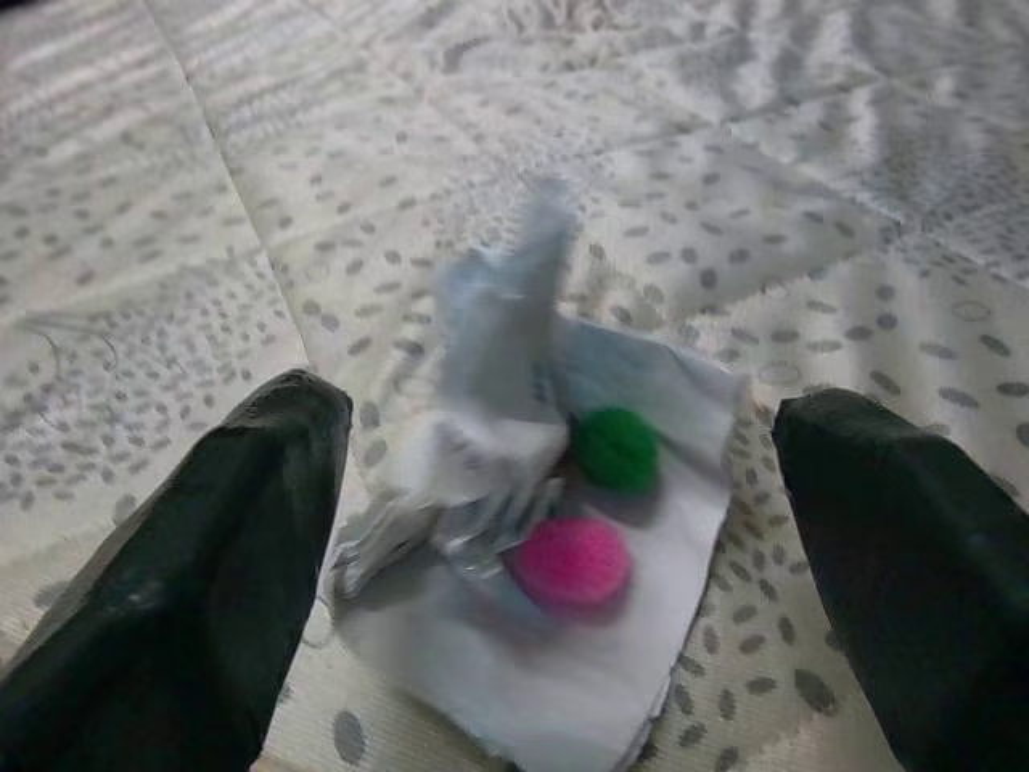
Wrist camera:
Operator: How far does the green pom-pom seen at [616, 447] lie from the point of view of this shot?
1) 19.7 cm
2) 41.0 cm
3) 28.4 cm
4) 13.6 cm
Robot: 4) 13.6 cm
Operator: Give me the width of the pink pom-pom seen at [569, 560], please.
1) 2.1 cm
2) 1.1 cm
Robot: 1) 2.1 cm
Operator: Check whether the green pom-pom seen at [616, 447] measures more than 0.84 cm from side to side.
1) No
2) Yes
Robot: 2) Yes
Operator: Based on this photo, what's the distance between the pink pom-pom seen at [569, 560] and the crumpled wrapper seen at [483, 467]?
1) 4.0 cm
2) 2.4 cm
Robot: 2) 2.4 cm
